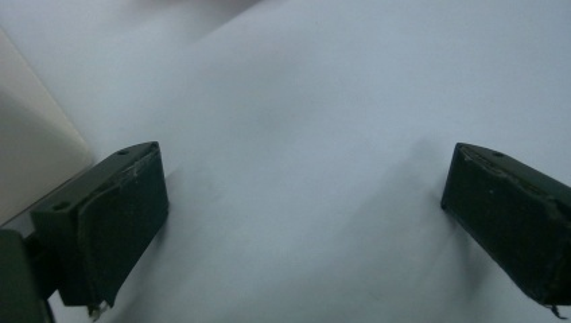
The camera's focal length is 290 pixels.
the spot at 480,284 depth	4 inches
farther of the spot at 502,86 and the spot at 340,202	the spot at 502,86
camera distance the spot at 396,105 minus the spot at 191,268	1 inch
